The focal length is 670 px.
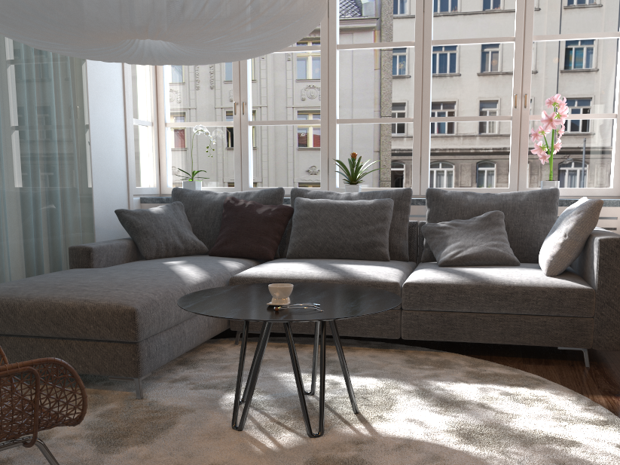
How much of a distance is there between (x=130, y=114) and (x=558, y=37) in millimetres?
3053

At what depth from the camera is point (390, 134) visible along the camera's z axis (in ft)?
195

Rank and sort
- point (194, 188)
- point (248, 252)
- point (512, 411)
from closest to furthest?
point (512, 411)
point (248, 252)
point (194, 188)

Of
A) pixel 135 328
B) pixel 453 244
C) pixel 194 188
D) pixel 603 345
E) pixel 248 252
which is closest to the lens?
pixel 135 328

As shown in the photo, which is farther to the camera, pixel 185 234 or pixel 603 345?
pixel 185 234

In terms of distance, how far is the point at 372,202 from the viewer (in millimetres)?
4250

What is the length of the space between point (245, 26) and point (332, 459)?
1588 millimetres

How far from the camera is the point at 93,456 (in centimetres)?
217

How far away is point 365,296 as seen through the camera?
101 inches

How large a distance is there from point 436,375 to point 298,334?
115 centimetres

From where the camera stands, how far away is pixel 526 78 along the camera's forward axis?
4.66 meters

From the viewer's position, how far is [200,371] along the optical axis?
318cm

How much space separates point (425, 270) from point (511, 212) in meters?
0.80

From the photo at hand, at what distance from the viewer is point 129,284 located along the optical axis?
10.3 feet

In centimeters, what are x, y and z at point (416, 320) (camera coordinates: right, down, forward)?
(55, 46, 343)

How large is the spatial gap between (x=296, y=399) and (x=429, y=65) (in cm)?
294

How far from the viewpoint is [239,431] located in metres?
2.38

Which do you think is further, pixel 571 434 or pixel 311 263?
pixel 311 263

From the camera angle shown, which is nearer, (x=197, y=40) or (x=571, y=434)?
(x=571, y=434)

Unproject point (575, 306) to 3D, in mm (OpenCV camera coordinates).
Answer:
(1309, 362, 3223)

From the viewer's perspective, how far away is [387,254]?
409cm

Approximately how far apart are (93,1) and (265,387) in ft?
5.43

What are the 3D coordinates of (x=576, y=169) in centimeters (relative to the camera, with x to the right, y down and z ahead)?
(2147, -508, 5354)
